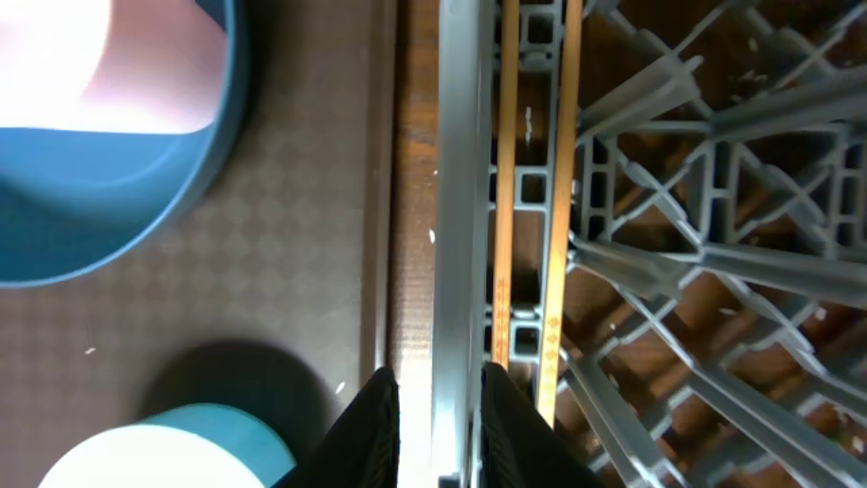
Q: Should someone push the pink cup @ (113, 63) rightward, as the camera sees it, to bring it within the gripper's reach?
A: Yes.
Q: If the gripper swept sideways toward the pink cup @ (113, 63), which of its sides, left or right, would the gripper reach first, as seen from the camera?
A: Right.
